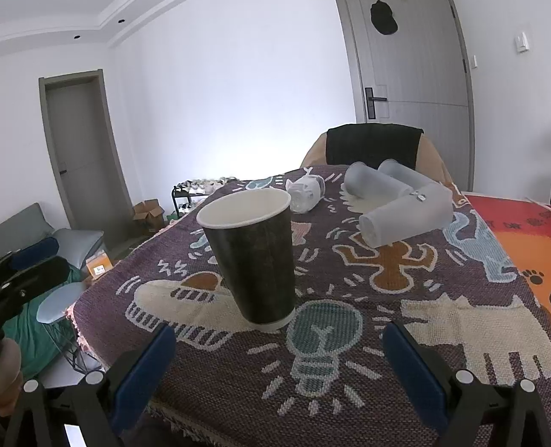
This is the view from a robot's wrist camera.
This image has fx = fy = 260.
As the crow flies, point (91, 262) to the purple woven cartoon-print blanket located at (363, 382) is 57.6 inches.
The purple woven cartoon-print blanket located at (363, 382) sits 7.3 inches from the camera.
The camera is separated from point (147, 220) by 104.8 inches.
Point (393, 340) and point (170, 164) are 107.1 inches apart.
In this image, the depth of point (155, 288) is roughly 14.6 inches.
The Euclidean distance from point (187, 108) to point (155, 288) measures 87.4 inches.
